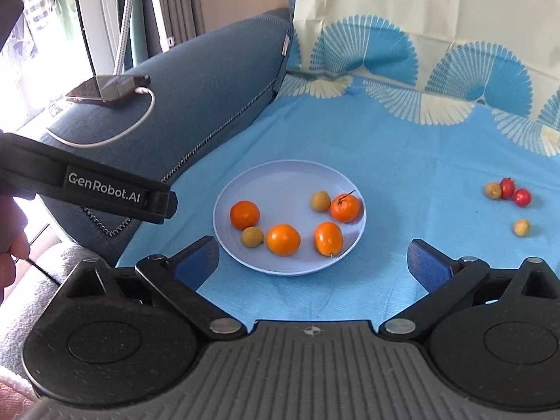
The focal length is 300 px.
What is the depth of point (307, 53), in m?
0.69
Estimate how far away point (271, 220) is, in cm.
38.9
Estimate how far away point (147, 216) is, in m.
0.14
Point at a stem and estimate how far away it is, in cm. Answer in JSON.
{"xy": [344, 196], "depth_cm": 38.9}
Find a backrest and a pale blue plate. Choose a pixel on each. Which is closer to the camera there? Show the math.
Backrest: at (435, 23), depth ≈ 57.3 cm
Pale blue plate: at (277, 182), depth ≈ 43.9 cm
Depths: 43.9 < 57.3
Answer: pale blue plate
